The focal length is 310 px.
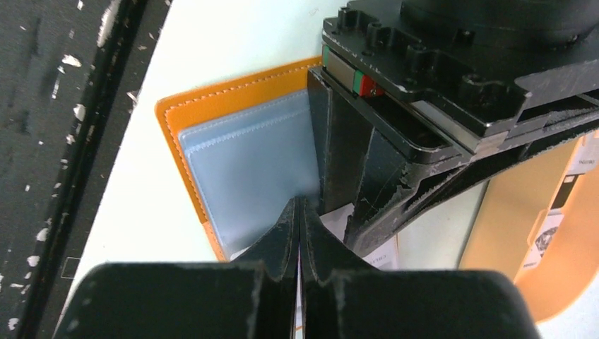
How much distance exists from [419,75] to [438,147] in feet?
0.065

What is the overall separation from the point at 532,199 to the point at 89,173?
0.749ft

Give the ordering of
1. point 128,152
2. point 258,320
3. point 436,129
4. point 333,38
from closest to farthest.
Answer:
1. point 258,320
2. point 436,129
3. point 333,38
4. point 128,152

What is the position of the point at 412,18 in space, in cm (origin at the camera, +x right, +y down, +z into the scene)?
(3.4, -4.7, 9.3)

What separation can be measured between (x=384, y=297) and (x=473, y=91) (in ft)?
0.193

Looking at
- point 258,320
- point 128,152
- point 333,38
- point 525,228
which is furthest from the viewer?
point 525,228

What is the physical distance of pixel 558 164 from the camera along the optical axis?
0.537 ft

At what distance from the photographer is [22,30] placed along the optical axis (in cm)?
9.5

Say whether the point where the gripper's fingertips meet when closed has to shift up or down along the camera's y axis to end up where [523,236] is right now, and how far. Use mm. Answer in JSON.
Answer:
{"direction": "down", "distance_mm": 23}

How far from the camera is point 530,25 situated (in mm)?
78

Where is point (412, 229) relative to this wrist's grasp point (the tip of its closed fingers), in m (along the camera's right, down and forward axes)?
(0.075, 0.023, 0.053)

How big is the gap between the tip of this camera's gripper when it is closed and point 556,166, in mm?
143

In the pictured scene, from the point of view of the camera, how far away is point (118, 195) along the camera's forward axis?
0.127 m

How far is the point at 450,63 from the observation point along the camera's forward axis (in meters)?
0.076

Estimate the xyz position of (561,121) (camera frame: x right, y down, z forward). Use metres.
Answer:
(0.085, -0.016, 0.099)

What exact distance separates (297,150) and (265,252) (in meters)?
0.062

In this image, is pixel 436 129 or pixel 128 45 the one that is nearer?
pixel 436 129

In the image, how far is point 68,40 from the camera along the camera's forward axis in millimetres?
100

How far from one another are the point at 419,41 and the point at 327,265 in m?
0.066

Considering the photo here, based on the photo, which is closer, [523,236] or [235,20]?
[235,20]

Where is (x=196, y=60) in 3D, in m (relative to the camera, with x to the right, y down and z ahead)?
(-0.041, -0.043, 0.118)

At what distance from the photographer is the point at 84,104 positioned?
0.357ft

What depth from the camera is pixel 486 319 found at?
0.098 feet

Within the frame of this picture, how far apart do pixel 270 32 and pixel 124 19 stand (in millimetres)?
52

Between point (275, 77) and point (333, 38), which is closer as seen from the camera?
point (333, 38)

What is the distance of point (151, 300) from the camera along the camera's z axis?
0.031m

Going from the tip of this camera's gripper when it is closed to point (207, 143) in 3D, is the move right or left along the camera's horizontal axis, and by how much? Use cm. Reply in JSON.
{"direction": "left", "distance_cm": 3.5}
